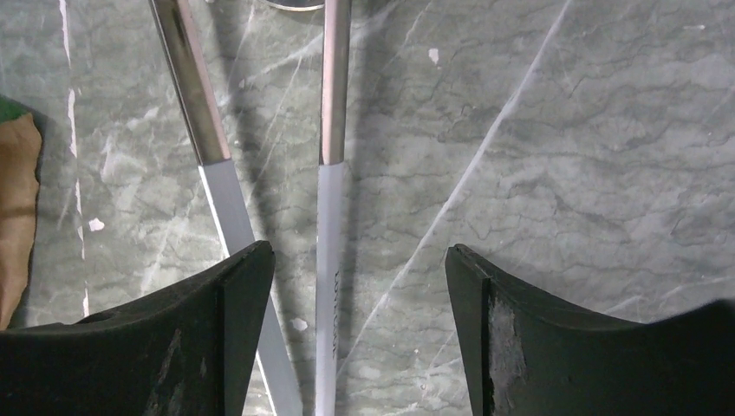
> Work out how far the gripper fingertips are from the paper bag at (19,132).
17.2 cm
